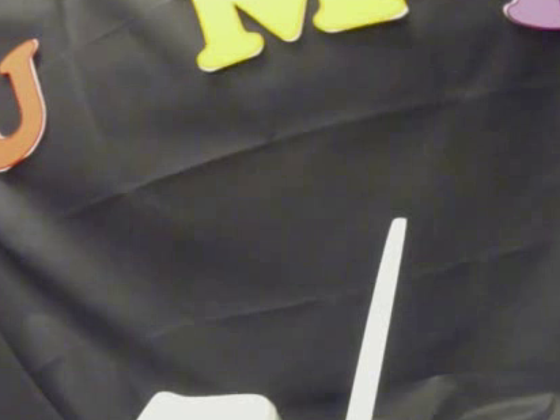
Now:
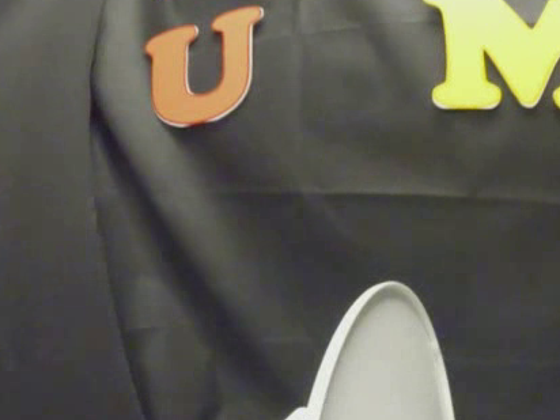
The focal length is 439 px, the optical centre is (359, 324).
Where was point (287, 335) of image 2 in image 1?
[170, 323]
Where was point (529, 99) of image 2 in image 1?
[291, 33]
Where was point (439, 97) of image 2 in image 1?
[205, 61]
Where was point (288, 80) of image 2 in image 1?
[76, 96]
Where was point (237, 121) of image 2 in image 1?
[47, 148]
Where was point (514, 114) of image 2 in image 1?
[282, 52]
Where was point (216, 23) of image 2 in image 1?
[2, 66]
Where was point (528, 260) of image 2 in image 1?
[349, 184]
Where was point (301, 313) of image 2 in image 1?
[172, 299]
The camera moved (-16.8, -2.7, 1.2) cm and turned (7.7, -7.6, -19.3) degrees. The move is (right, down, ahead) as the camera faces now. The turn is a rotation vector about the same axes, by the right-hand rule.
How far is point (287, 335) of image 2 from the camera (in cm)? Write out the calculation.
Match in image 1: (170, 323)
Lens distortion: too large to triangulate
Depth by eye ≈ 111.3 cm
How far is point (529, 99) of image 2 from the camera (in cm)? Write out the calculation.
Match in image 1: (291, 33)
Lens distortion: too large to triangulate
Depth by eye ≈ 69.5 cm
